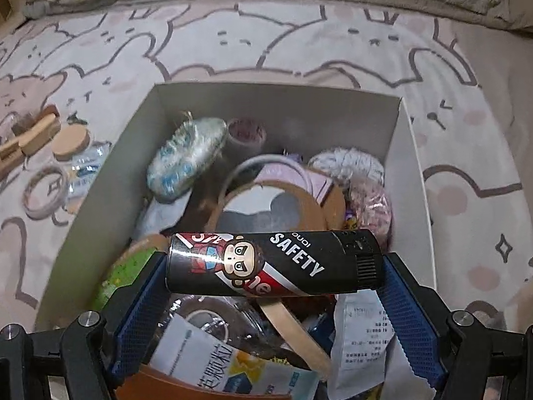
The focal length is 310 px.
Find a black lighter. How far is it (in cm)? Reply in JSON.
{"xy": [267, 264], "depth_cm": 10.4}
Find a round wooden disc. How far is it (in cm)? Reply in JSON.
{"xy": [72, 140], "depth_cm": 38.5}
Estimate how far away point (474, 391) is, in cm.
4.3
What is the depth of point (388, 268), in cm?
10.1
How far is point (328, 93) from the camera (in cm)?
28.2
